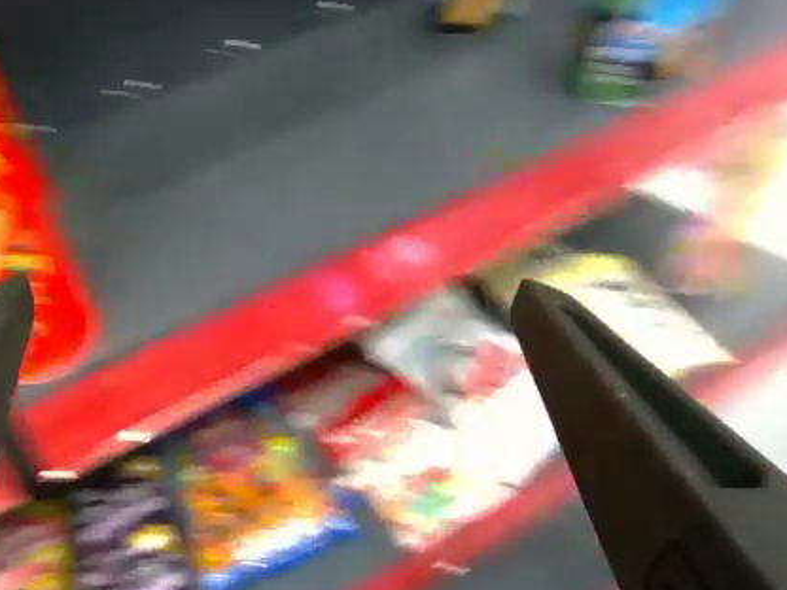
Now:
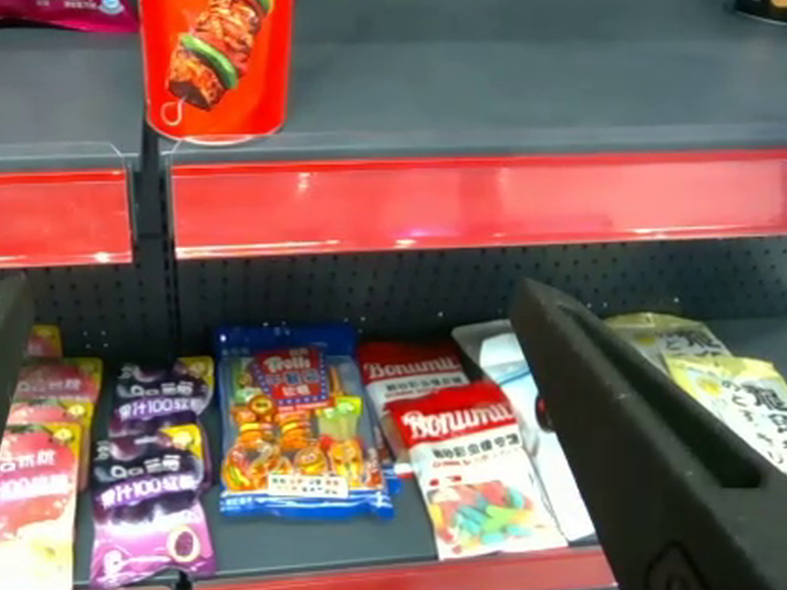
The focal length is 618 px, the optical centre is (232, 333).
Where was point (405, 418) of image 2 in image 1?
[334, 437]
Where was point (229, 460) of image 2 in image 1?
[195, 544]
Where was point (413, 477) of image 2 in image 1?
[364, 489]
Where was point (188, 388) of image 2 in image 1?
[137, 492]
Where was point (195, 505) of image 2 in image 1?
out of view
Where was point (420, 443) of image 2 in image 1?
[355, 454]
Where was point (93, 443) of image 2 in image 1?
[72, 580]
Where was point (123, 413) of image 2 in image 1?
[87, 537]
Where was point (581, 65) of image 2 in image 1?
[326, 147]
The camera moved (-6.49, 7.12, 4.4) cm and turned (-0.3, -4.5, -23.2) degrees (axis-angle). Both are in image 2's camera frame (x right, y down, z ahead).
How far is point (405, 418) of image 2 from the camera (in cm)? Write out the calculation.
In image 1: (334, 437)
Lens distortion: small
Without the rotation = (334, 437) rotated by (0.3, 4.5, 23.2) degrees = (334, 477)
Disparity in x = 334 - 405 = -71 px
Pixels from centre = 334 - 232 = 102 px
Depth = (focal length · move right - pixels from centre · move ahead) / disparity = (618 · (-6.49) - 102 · 4.4) / (-71) = (-4010.82 - 448.8) / (-71) = -4459.62 / (-71) = 62.8 cm
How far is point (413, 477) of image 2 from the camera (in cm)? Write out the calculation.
In image 1: (364, 489)
Lens distortion: small
Without the rotation = (364, 489) rotated by (0.3, 4.5, 23.2) degrees = (341, 538)
Disparity in x = 341 - 413 = -72 px
Pixels from centre = 341 - 232 = 109 px
Depth = (focal length · move right - pixels from centre · move ahead) / disparity = (618 · (-6.49) - 109 · 4.4) / (-72) = (-4010.82 - 479.6) / (-72) = -4490.42 / (-72) = 62.4 cm
